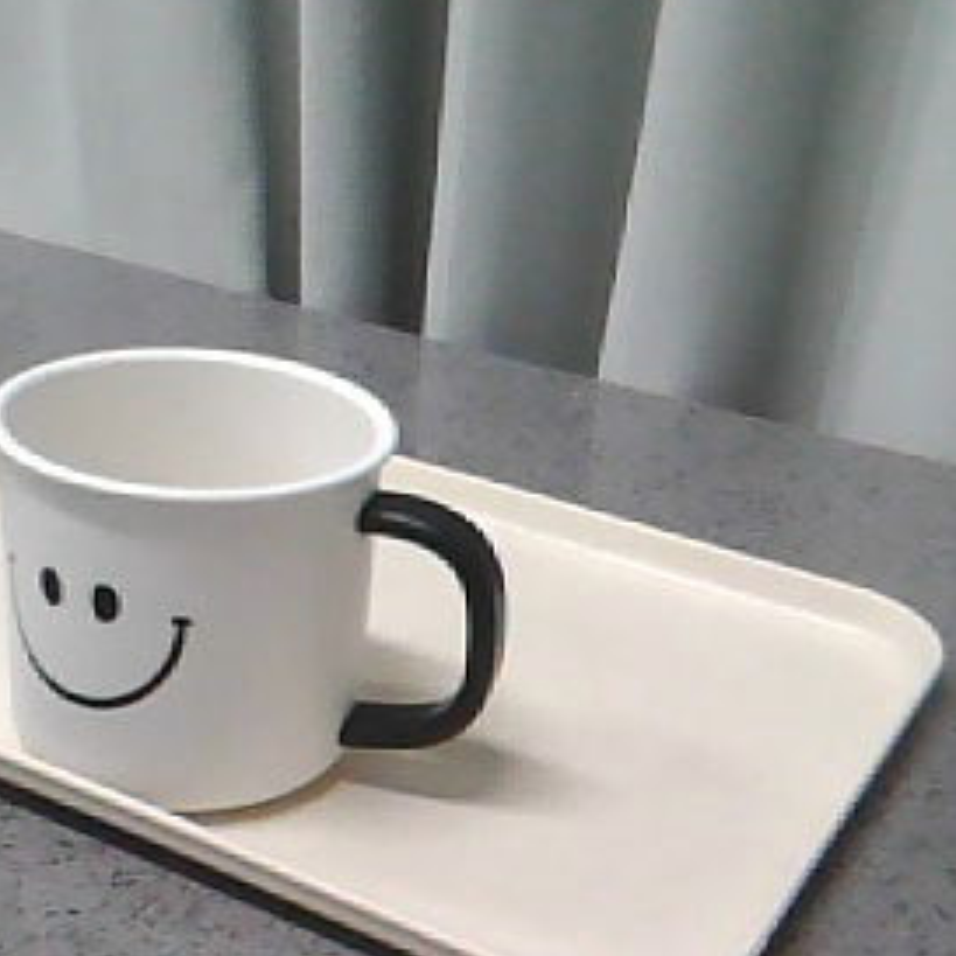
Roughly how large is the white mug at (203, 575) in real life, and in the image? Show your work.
True span ≈ 11.0 cm
Edge pixels: (8, 596), (492, 546)
Span in pixels = √((492 − 8)² + (596 − 546)²) = 487 px
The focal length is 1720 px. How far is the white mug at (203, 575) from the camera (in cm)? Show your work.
Distance from the camera = focal length × true span / span in pixels = 1720 × 11.0 / 487 = 38.9 cm
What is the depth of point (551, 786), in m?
0.432
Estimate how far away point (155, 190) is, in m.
0.791
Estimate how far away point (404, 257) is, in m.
0.780
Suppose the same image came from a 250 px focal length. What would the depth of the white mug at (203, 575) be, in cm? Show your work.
Distance from the camera = focal length × true span / span in pixels = 250 × 11.0 / 487 = 5.6 cm
